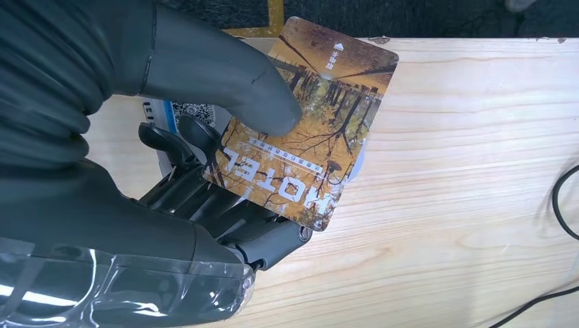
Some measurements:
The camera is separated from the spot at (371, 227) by 25.3 cm.
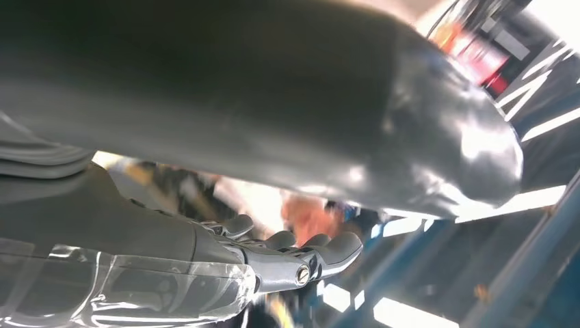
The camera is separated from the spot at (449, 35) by 74.3 cm.
